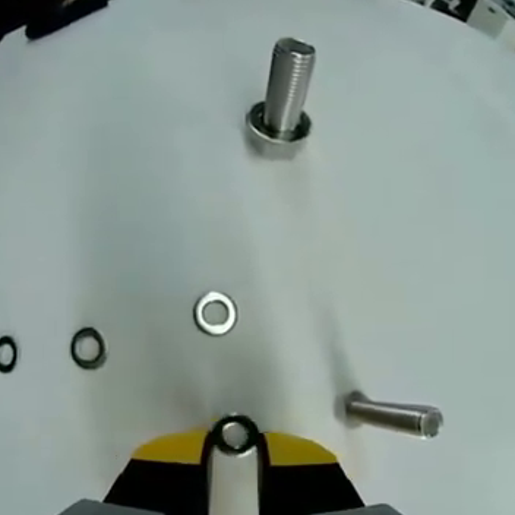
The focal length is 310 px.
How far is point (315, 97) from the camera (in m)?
0.175
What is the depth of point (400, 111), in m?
0.176
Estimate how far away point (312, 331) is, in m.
0.133
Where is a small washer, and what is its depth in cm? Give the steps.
Position in the image: (221, 328)
Opposite edges: (215, 291), (215, 335)
Size in pixels = 335 - 291 = 44 px
True size ≈ 1.9 cm
Depth = focal length * true size / size in pixels = 310 * 1.9 / 44 = 13.4 cm
